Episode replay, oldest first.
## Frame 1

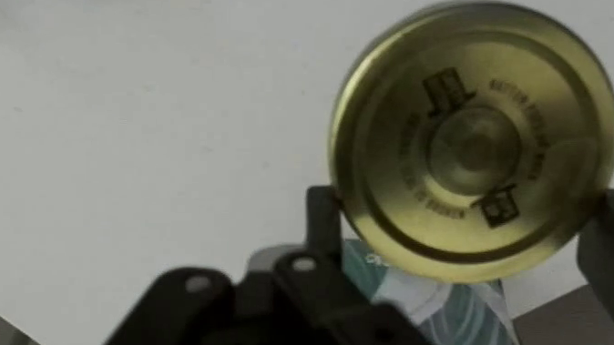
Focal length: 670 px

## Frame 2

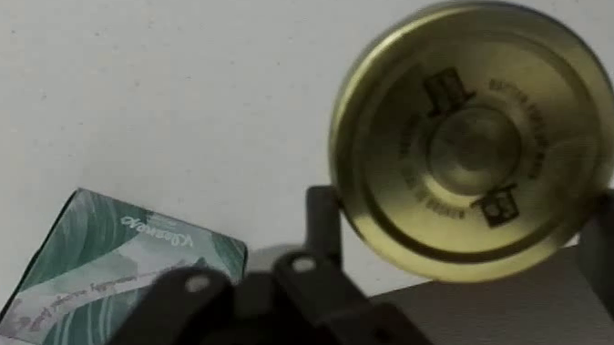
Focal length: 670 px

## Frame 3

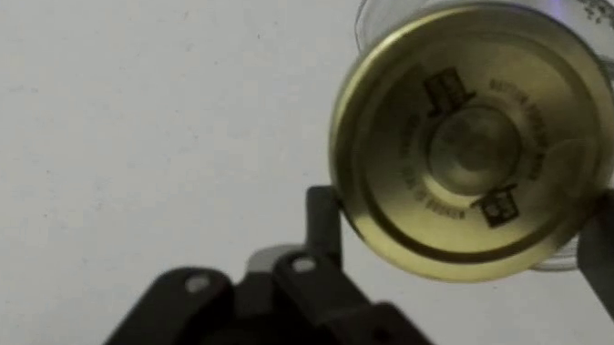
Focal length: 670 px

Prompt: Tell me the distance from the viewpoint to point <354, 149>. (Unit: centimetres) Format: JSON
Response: {"answer_cm": 15.3}

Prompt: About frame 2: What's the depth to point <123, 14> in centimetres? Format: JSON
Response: {"answer_cm": 37.1}

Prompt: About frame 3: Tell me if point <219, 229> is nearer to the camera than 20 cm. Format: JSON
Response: {"answer": false}

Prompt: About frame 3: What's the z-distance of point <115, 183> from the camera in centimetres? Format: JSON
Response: {"answer_cm": 36.9}

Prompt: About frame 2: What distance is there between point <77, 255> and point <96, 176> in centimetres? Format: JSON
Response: {"answer_cm": 6.3}

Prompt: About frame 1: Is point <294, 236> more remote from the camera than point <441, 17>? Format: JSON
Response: {"answer": true}

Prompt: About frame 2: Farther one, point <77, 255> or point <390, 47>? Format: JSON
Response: {"answer": "point <77, 255>"}

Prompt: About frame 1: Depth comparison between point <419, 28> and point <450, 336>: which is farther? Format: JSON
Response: {"answer": "point <450, 336>"}

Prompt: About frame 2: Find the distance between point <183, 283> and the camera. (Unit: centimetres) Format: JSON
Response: {"answer_cm": 11.6}

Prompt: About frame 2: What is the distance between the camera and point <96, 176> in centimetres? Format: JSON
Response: {"answer_cm": 42.4}

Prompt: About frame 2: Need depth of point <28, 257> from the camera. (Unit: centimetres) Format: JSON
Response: {"answer_cm": 45.7}

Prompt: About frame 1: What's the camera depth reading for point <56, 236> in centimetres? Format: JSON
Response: {"answer_cm": 42.5}

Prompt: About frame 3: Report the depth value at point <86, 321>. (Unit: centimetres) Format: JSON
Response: {"answer_cm": 41.3}

